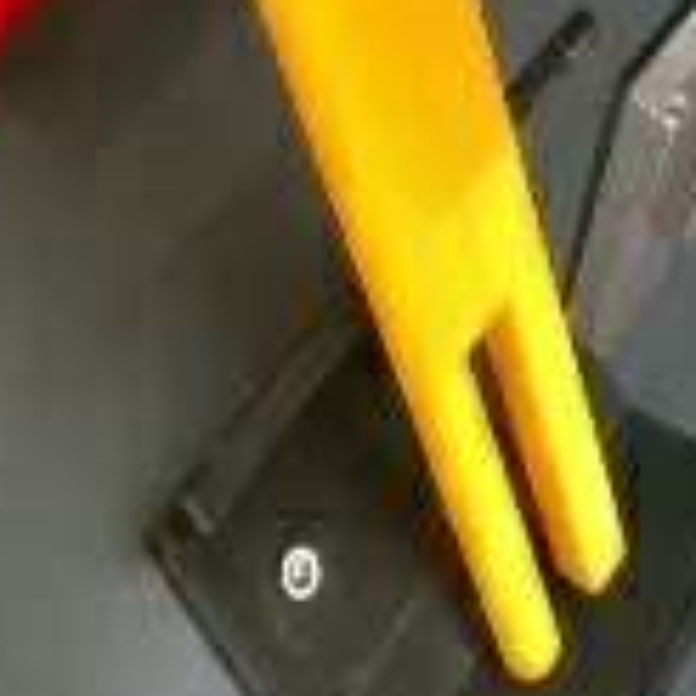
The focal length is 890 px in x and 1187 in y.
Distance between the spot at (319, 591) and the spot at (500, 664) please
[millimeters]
49 mm
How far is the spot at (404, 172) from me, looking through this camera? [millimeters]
164 mm
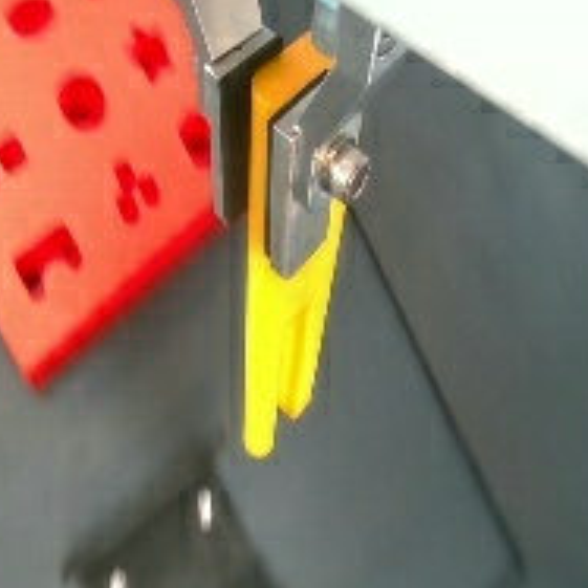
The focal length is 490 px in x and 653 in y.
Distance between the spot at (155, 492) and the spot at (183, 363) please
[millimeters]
80 mm
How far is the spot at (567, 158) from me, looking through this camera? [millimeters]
413 mm
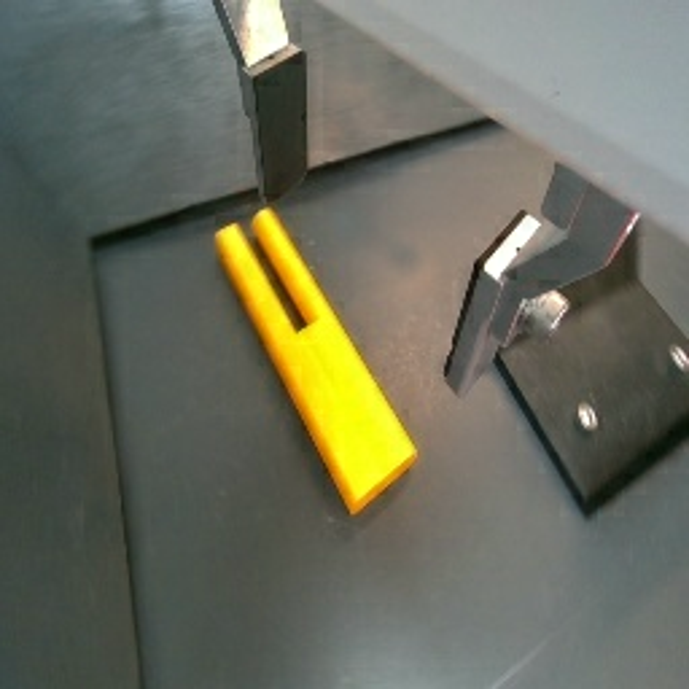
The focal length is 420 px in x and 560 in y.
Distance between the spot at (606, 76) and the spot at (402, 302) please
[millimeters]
207 mm
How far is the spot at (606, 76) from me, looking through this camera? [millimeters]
57 mm
